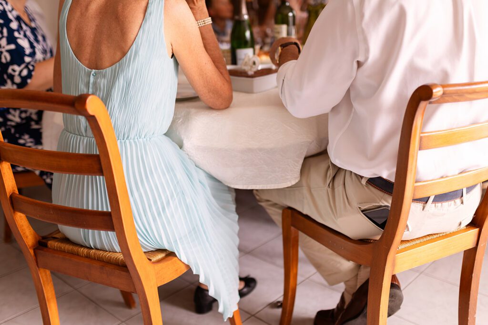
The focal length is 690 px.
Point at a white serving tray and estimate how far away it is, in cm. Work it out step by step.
Position in the image: (253, 82)
Opposite edges: (231, 82), (276, 81)
Size in the image = √((276 − 231)² + (82 − 81)²) = 45 px
Real size ≈ 15.7 cm
Depth = focal length × real size ÷ size in the image = 690 × 15.7 ÷ 45 = 240.7 cm
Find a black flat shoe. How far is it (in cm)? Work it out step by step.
Position in the image: (209, 300)
Opposite edges: (195, 304), (257, 282)
Size in the image = √((257 − 195)² + (304 − 282)²) = 66 px
Real size ≈ 24.4 cm
Depth = focal length × real size ÷ size in the image = 690 × 24.4 ÷ 66 = 255.1 cm
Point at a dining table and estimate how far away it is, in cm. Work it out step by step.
Position in the image: (238, 138)
Opposite edges: (43, 122), (326, 145)
Size in the image = √((326 − 43)² + (145 − 122)²) = 284 px
Real size ≈ 88.9 cm
Depth = focal length × real size ÷ size in the image = 690 × 88.9 ÷ 284 = 216.0 cm
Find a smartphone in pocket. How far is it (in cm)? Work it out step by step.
Position in the image: (378, 215)
Opposite edges: (361, 211), (387, 217)
Size in the image = √((387 − 361)² + (217 − 211)²) = 27 px
Real size ≈ 7.8 cm
Depth = focal length × real size ÷ size in the image = 690 × 7.8 ÷ 27 = 199.3 cm
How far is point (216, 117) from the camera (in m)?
2.162
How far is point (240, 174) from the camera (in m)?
2.166
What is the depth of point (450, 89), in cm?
165.2
